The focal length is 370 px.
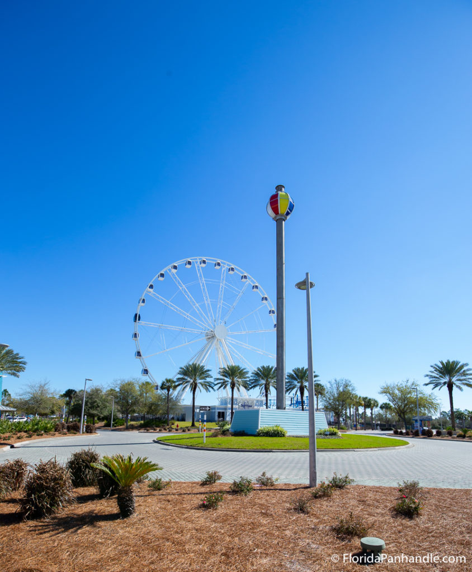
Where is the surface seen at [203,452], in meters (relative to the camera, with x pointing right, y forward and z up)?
(-1.78, 20.55, -9.26)

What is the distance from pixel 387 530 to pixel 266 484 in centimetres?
418

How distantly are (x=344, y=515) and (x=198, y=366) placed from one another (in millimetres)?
51417

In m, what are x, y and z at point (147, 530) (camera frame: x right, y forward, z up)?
(-1.46, 6.11, -4.04)

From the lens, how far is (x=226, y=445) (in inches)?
901

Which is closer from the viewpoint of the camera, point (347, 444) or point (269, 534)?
point (269, 534)

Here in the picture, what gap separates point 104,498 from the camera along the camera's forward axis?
8.08 metres

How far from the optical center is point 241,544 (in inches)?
219

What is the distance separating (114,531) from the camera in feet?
19.9

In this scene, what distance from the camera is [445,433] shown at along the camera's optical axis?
45.6 metres

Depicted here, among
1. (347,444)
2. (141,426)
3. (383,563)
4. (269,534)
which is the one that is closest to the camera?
(383,563)

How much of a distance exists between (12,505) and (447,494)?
9.63 m

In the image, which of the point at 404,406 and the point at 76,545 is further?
the point at 404,406

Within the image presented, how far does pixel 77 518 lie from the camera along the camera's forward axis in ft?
22.1

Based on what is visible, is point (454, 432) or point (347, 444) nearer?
point (347, 444)

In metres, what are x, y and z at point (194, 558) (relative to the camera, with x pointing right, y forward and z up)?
(-0.56, 5.07, -3.74)

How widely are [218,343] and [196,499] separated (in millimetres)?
38204

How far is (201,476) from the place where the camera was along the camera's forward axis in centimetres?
1173

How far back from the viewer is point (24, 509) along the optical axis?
688 centimetres

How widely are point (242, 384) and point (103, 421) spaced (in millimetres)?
38184

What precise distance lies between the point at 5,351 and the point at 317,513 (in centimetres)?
4200

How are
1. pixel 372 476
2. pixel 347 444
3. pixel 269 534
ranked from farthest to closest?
pixel 347 444 → pixel 372 476 → pixel 269 534

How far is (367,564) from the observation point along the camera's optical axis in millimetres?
4879
